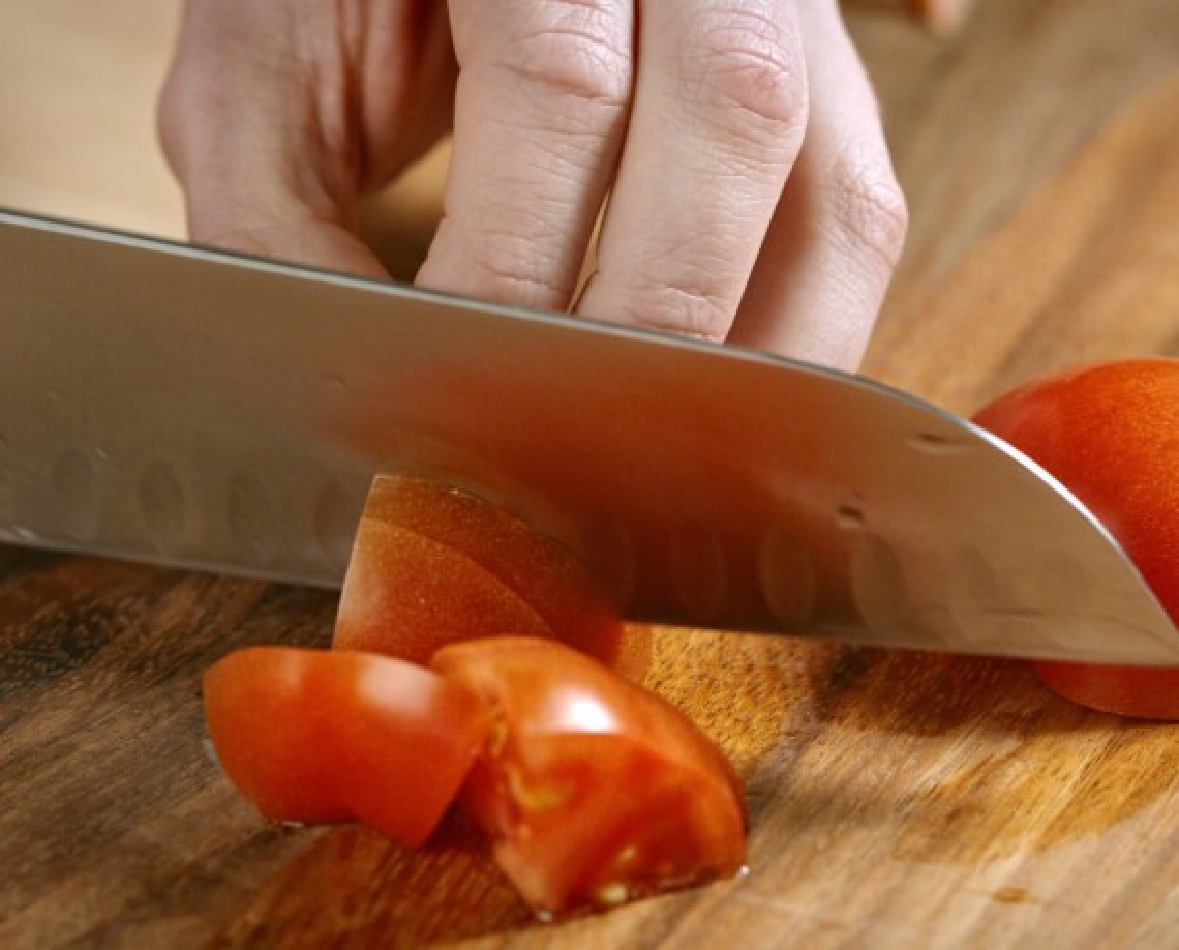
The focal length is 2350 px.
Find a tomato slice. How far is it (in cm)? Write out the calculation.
Location: (590, 779)
Edge pixels: (441, 650), (710, 878)
Size in the image = sqrt((710 - 441)^2 + (878 - 650)^2) = 353 px
Physical size ≈ 3.6 cm
Distance from the camera = focal length * physical size / size in the image = 2350 * 3.6 / 353 = 24.0 cm
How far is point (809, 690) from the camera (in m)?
0.27
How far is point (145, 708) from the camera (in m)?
0.27
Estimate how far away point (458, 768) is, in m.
0.24
